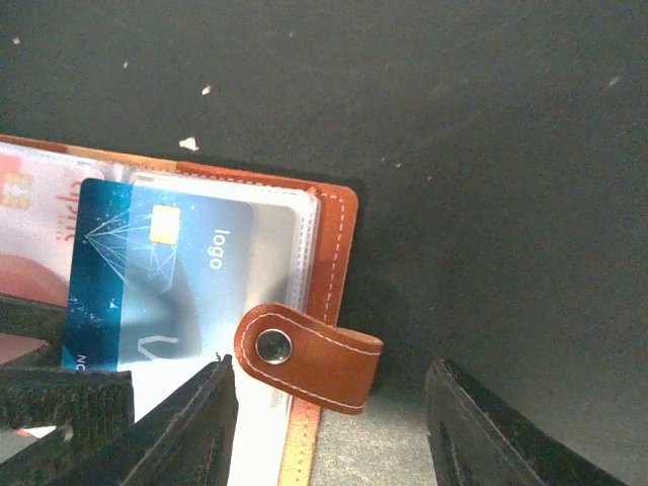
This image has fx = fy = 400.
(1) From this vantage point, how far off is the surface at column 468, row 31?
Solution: Looks like 11.0 cm.
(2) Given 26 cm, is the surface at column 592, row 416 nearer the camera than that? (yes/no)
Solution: yes
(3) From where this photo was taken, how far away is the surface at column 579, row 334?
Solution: Around 10.6 cm.
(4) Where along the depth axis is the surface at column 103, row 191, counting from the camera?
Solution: Depth: 11.9 cm.
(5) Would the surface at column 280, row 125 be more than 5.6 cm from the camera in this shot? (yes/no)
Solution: yes
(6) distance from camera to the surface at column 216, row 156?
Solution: About 12.7 cm from the camera.
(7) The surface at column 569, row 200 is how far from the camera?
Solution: 10.6 cm or so.
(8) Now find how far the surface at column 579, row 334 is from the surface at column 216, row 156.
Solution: My estimate is 11.8 cm.
